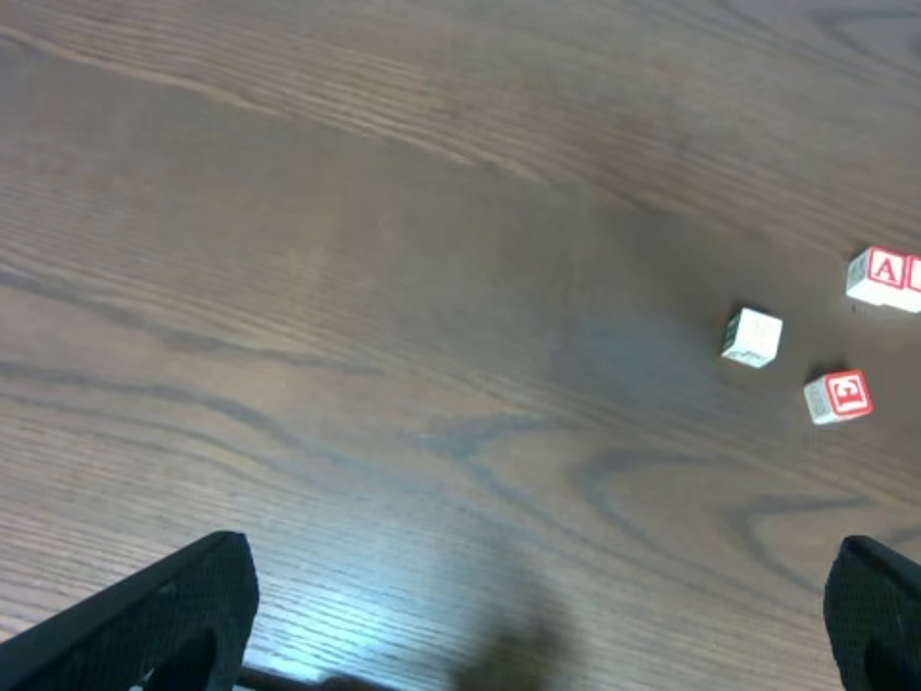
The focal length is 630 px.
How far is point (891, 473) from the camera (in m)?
0.45
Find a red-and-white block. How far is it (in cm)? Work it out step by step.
Location: (897, 279)
Opposite edges: (890, 306), (903, 254)
Apparent size = √((903 − 890)² + (306 − 254)²) = 54 px
Physical size ≈ 4.0 cm
Distance = focal length × physical size ÷ apparent size = 630 × 4.0 ÷ 54 = 46.7 cm
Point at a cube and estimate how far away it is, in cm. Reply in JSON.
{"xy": [835, 394], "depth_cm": 43.2}
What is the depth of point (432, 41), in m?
0.53
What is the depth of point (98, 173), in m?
0.47
